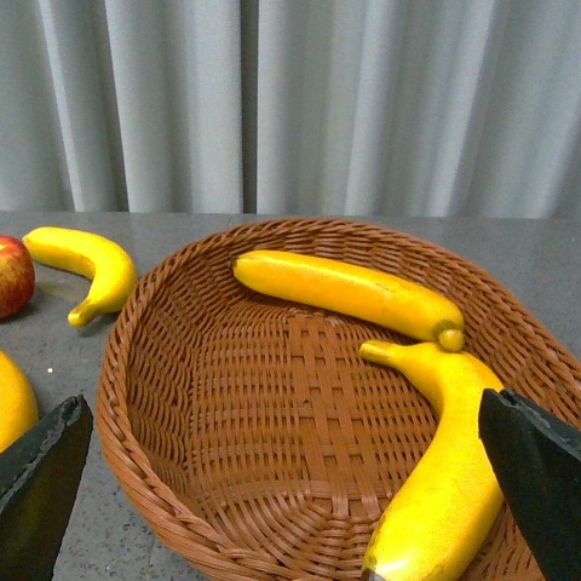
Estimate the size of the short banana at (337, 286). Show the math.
Physical span ≈ 17.9 cm
Endpoints: (239, 256), (462, 325)
Span in pixels = √((462 - 239)² + (325 - 256)²) = 233 px
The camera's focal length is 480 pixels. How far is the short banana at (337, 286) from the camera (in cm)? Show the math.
Distance from the camera = focal length · physical span / span in pixels = 480 · 17.9 / 233 = 36.9 cm
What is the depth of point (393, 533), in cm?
19.6
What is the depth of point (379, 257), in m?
0.41
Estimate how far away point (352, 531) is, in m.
0.24
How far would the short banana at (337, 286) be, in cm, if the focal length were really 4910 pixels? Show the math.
Distance from the camera = focal length · physical span / span in pixels = 4910 · 17.9 / 233 = 377.2 cm
